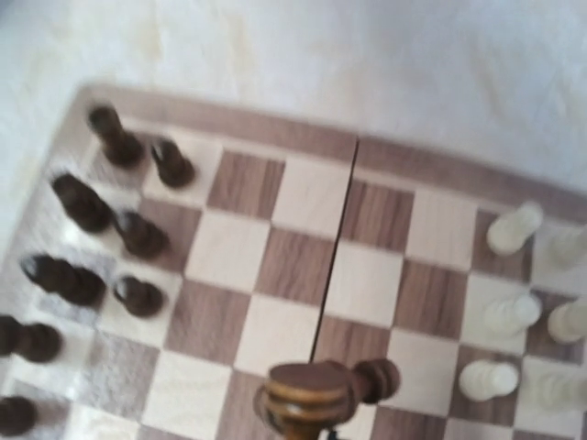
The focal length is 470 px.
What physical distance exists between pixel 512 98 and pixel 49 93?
270 millimetres

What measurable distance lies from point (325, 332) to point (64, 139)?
0.497ft

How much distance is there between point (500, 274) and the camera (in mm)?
193

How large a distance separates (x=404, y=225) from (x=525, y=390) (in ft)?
0.287

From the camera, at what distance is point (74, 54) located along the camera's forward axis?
10.16 inches

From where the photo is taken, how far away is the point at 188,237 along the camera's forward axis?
196 mm

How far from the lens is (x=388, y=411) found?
0.174 meters

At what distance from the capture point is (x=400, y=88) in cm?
25.3

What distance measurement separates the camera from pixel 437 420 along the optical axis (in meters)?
0.173

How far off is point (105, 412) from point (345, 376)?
12.9cm

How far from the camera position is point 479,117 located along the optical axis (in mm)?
248

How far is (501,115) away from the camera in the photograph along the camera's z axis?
0.249 metres

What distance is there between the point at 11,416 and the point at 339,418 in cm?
14.5

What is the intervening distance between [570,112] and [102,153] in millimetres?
262

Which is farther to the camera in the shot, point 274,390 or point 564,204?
point 564,204

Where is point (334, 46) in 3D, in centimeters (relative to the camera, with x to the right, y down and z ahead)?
(2.6, -10.1, 26.1)

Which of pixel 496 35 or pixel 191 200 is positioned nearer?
pixel 191 200

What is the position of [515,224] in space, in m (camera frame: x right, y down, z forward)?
(0.092, 0.002, 0.179)

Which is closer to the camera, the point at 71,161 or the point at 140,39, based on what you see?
the point at 71,161

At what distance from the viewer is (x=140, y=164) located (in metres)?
0.207

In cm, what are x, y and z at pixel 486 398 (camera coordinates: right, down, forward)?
(7.7, 6.9, 16.7)

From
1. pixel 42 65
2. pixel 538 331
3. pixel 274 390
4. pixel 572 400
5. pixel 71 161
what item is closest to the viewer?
pixel 274 390

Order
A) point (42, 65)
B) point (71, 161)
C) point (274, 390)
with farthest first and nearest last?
point (42, 65)
point (71, 161)
point (274, 390)
